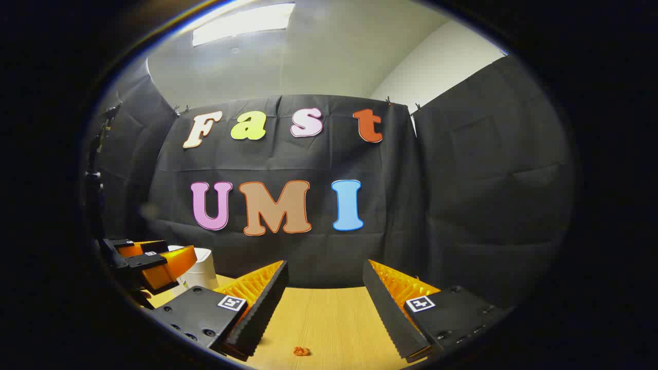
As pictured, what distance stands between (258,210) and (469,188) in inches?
43.18

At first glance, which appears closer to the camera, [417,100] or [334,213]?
[334,213]

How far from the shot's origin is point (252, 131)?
914 mm

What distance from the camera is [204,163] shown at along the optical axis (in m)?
0.849

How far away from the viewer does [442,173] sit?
2.589 ft

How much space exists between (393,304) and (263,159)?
950mm

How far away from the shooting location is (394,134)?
0.941m

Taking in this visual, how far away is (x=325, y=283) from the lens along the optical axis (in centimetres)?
80.6

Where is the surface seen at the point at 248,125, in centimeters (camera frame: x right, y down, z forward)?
(-49.4, -55.9, 92.2)

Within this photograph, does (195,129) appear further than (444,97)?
Yes

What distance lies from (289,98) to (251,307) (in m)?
1.330

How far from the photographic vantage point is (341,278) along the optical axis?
2.654 ft

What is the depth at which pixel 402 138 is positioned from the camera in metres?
0.953

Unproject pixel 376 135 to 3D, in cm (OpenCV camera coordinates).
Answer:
(32.5, -46.1, 94.7)

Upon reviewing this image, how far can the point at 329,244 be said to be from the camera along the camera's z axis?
82.9cm

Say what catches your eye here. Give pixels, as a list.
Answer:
- bin [200,272]
- crumpled paper [301,351]

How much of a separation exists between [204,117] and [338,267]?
1.560 metres

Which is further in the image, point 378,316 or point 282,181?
point 282,181
